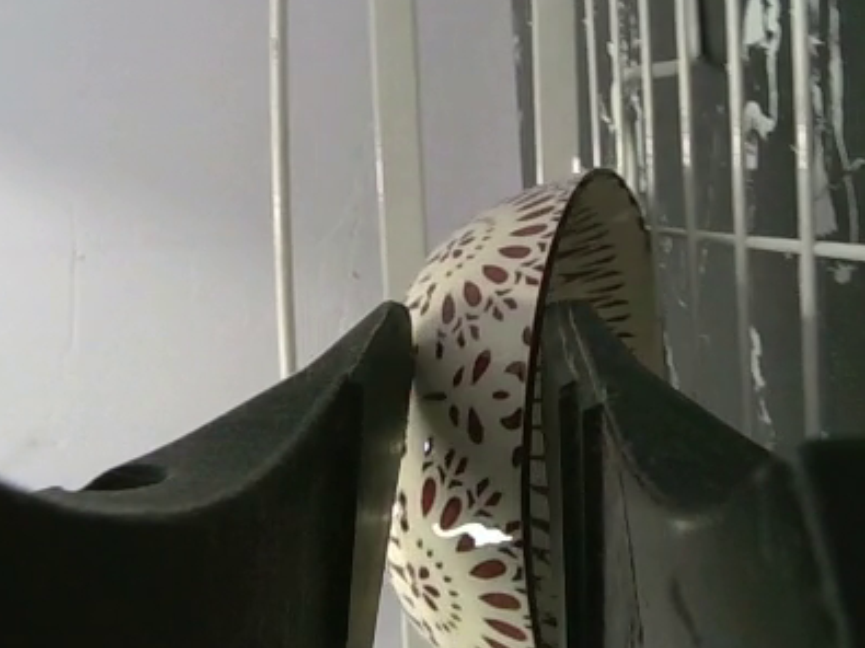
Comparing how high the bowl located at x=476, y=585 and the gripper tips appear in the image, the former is lower.
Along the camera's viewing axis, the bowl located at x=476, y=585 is 136 mm out.
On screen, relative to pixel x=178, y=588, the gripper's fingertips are higher.
